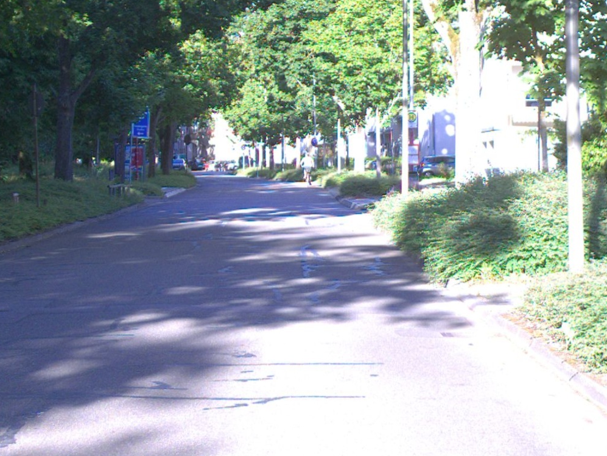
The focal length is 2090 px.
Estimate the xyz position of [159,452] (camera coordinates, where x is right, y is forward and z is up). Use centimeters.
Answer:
(-77, 1126, -120)

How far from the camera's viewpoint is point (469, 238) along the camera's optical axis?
85.2 feet

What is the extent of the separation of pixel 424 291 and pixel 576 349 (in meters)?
8.26

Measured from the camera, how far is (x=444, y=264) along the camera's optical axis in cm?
2828

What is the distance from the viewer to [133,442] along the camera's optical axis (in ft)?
37.9

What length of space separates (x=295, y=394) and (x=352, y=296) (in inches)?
359

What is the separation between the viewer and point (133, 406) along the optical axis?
44.0 feet

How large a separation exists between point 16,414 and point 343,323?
6.87 meters

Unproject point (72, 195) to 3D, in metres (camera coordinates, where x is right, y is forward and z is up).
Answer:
(-5.17, 46.80, 0.72)

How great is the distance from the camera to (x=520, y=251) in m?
25.0

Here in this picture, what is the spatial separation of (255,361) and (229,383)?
1488 millimetres

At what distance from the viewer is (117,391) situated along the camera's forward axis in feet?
46.3

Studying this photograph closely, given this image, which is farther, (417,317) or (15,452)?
(417,317)

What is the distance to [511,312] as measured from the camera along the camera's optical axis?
19.8 meters

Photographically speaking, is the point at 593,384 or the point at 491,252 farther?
the point at 491,252

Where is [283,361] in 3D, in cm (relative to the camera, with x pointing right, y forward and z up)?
(-15, 1610, -102)

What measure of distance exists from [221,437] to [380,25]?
68404 millimetres

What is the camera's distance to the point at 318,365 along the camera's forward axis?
1583cm

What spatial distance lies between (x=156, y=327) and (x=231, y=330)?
685 mm

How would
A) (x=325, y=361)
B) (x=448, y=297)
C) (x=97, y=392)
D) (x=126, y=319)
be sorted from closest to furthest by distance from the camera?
(x=97, y=392) < (x=325, y=361) < (x=126, y=319) < (x=448, y=297)

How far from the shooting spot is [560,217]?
25.4 meters

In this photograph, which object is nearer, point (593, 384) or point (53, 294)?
point (593, 384)

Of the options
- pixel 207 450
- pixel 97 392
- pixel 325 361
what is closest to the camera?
pixel 207 450
